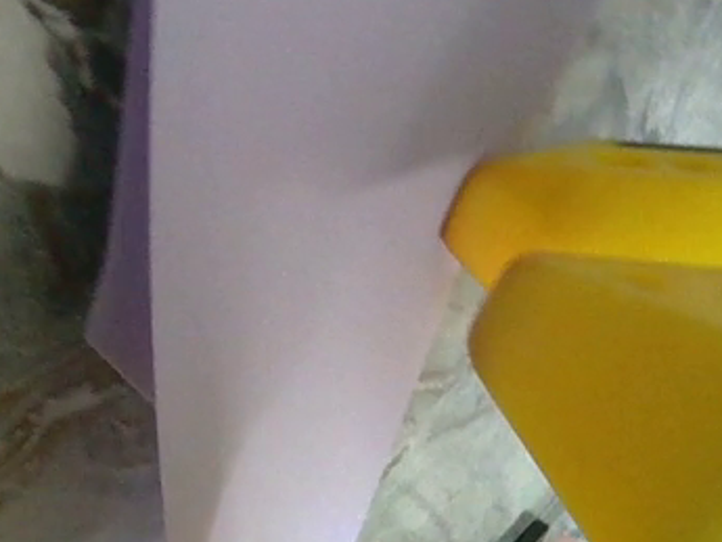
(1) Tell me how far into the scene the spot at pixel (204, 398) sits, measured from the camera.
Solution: Approximately 9.9 centimeters
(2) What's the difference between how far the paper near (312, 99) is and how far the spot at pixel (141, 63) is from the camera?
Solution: Approximately 2.4 centimeters
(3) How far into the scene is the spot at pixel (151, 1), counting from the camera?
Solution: Approximately 6.3 centimeters
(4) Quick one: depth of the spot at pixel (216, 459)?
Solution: Approximately 10.9 centimeters
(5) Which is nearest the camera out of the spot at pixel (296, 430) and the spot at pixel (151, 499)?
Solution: The spot at pixel (151, 499)
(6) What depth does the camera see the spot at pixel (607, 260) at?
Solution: Approximately 9.9 centimeters
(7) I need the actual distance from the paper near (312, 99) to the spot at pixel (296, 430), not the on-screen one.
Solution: Approximately 6.0 centimeters
